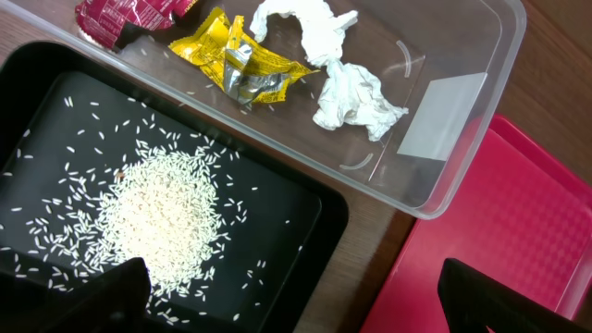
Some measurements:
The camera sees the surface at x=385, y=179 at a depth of 0.30 m.
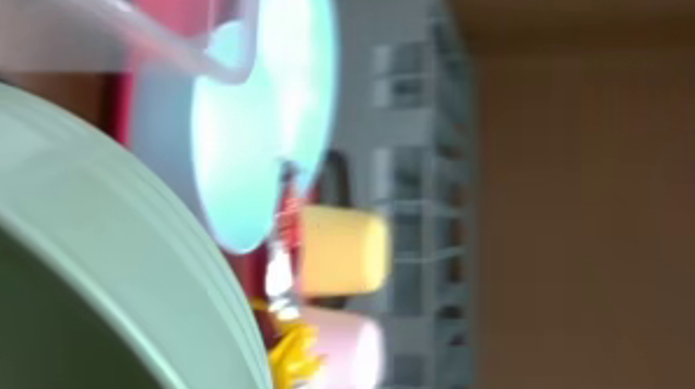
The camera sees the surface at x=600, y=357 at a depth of 1.13 m.
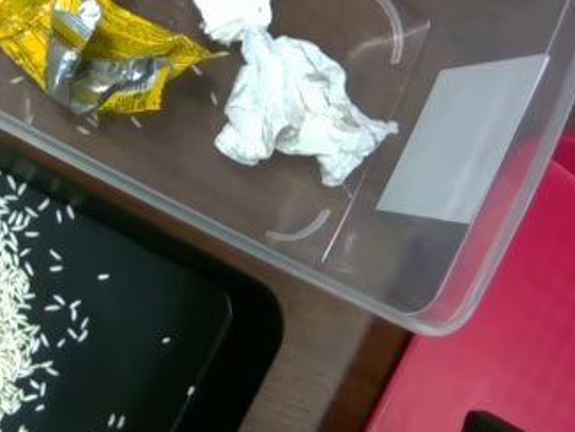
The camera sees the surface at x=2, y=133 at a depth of 0.23 m.
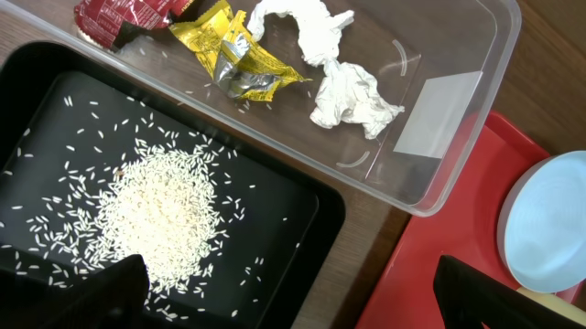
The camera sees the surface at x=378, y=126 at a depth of 0.28 m.
